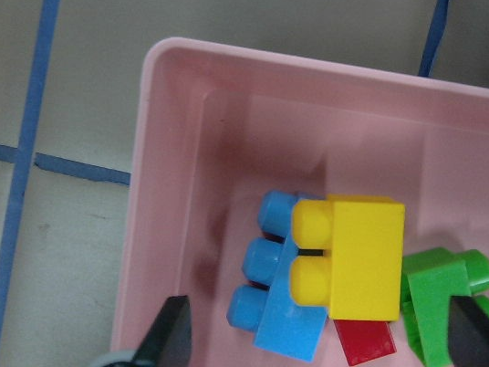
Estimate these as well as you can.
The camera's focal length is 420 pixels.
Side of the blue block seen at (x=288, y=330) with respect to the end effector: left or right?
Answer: Left.
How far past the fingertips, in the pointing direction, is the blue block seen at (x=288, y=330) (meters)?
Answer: About 0.099 meters.
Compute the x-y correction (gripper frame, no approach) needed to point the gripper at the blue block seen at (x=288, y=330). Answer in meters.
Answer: Left by 0.014 meters and down by 0.068 meters.
